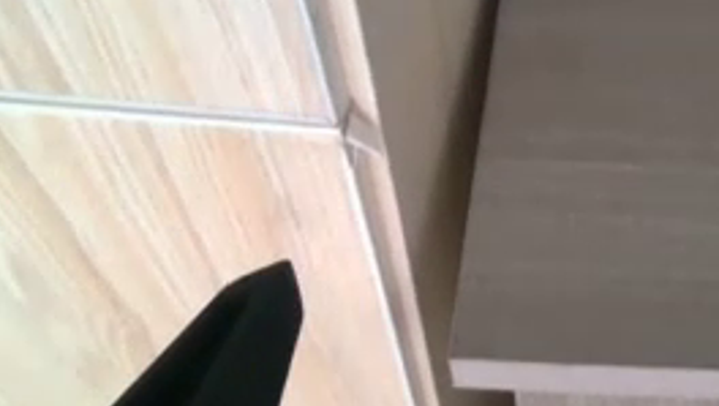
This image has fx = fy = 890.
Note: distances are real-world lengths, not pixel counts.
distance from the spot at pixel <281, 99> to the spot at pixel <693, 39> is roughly 31 cm
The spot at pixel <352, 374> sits 54 cm from the camera.
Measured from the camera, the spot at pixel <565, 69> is 55 cm away.
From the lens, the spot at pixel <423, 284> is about 50 cm away.
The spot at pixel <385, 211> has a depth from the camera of 44 cm.
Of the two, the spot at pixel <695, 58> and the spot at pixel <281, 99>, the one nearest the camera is the spot at pixel <281, 99>.
